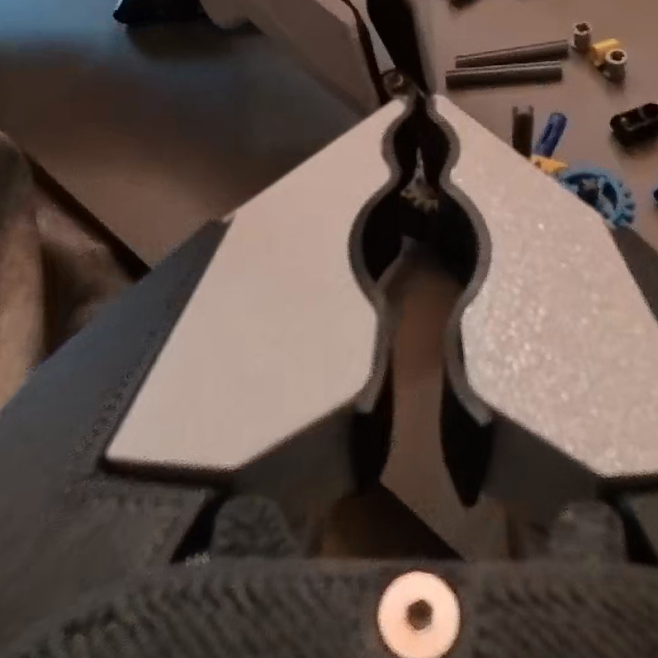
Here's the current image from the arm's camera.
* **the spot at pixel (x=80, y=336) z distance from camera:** 8 centimetres
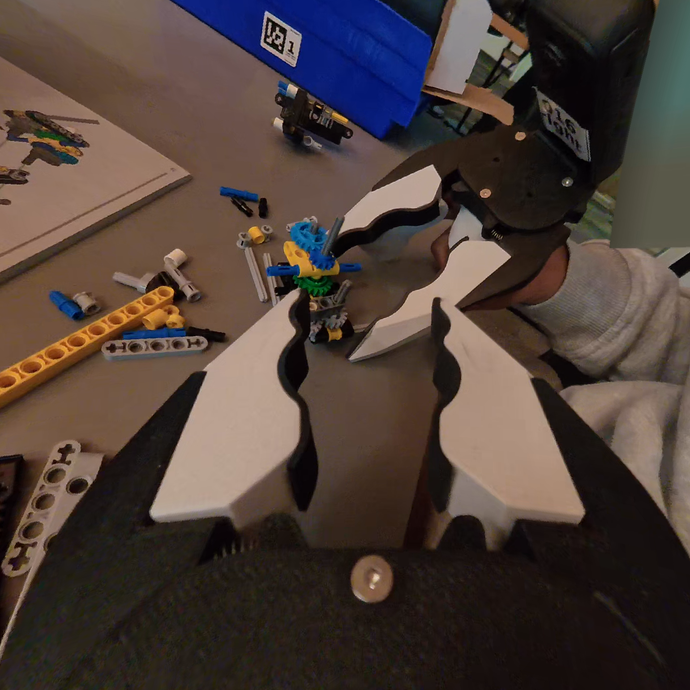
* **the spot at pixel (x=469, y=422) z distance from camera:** 8 centimetres
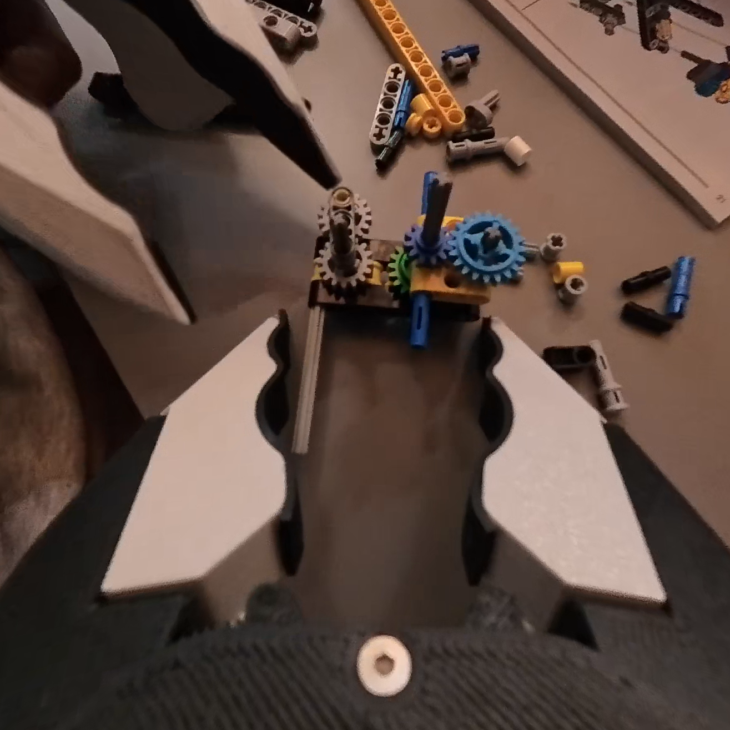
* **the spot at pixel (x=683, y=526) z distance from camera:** 7 centimetres
